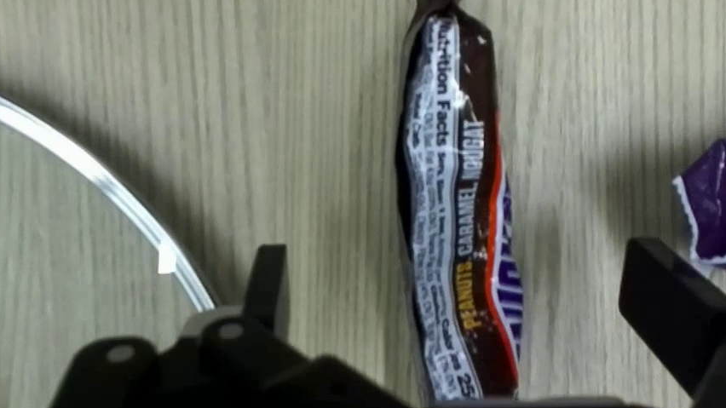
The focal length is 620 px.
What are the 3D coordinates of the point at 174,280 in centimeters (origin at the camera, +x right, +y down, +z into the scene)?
(-5.9, 2.4, 19.1)

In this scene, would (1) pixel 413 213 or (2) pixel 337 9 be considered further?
(2) pixel 337 9

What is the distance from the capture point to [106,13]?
184 mm

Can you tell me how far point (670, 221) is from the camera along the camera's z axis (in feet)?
0.635

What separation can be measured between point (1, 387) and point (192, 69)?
11.6 centimetres

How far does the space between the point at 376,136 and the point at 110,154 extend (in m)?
0.081

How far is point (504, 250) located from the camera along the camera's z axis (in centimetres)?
17.7

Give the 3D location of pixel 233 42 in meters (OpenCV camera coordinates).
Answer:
(-0.039, -0.049, 0.186)

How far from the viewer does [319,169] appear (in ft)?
0.621

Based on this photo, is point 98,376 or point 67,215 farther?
point 67,215

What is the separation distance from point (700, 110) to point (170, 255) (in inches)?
6.45

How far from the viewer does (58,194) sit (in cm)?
18.7

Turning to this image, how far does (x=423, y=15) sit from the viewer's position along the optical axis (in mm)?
168

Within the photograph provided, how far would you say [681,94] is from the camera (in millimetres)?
190

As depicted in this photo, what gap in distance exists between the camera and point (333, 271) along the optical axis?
19.2cm

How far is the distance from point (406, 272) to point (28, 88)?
12.6 centimetres

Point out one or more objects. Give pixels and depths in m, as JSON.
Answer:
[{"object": "brown bar", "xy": [461, 193], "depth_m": 0.169}]

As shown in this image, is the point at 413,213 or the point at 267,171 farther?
the point at 267,171
